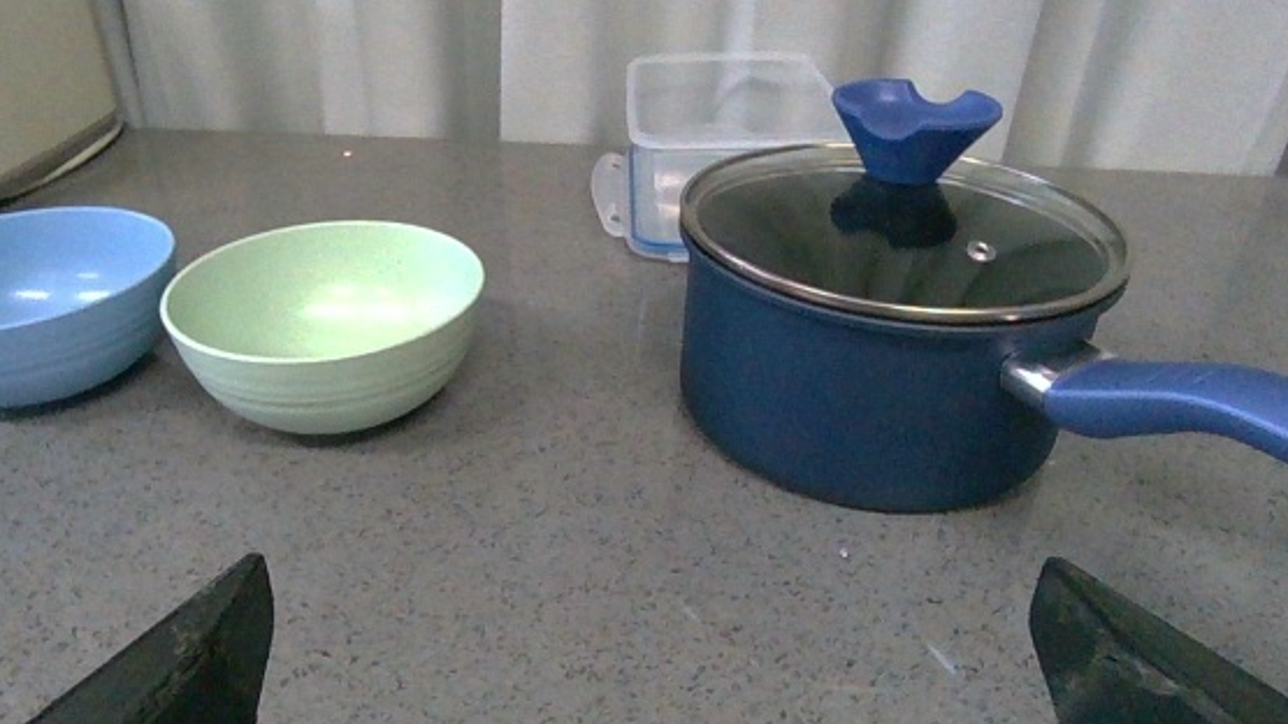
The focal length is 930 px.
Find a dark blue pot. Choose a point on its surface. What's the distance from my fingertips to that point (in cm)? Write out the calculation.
Where the fingertips would meet: at (630, 580), depth ~ 10.0 cm
Dark blue pot: at (899, 328), depth ~ 29.7 cm
Ahead = object depth - fingertip depth = 29.7 - 10.0 = 19.7 cm
Right of the fingertips ~ 10.2 cm
Down from the fingertips ~ -3.7 cm
Distance = sqrt(ahead**2 + right**2 + down**2) = sqrt(19.7**2 + 10.2**2 + (-3.7)**2) = 22.5 cm
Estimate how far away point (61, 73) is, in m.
0.67
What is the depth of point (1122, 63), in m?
0.67
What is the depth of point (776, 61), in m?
0.68
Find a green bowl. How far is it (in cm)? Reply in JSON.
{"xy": [321, 323], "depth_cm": 44.3}
